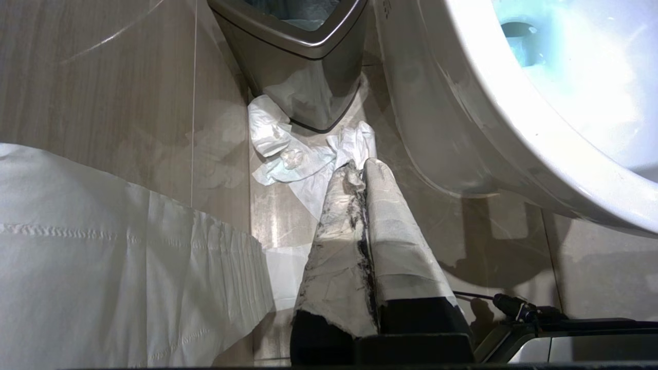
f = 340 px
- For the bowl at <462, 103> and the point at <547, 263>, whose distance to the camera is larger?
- the point at <547, 263>
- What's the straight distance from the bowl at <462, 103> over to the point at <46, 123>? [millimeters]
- 358 mm
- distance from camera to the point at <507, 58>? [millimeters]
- 308 mm
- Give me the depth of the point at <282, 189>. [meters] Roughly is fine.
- 0.71 m
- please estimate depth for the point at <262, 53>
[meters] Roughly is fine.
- 0.52 m
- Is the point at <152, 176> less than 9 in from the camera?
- no
